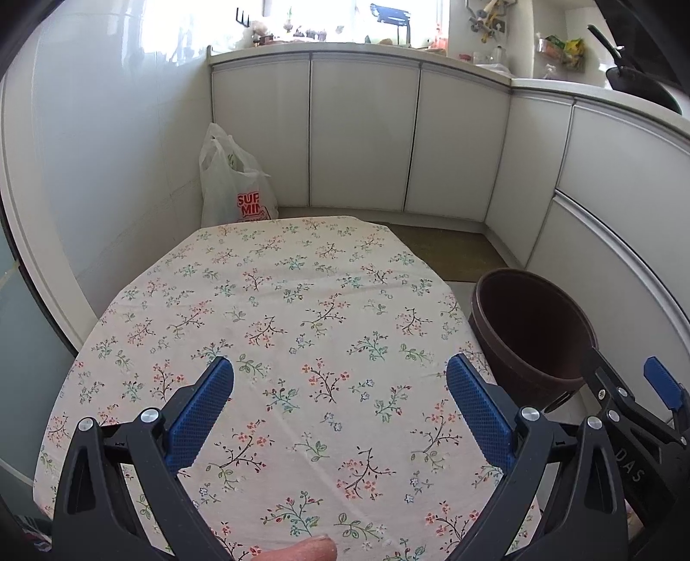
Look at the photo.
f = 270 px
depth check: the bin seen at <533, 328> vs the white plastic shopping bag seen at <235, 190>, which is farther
white plastic shopping bag
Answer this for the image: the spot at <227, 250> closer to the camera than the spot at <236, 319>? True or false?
false
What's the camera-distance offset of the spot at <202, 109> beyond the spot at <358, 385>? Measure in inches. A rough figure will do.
18
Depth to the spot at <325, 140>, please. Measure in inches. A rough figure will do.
36
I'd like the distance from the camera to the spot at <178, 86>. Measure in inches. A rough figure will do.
22
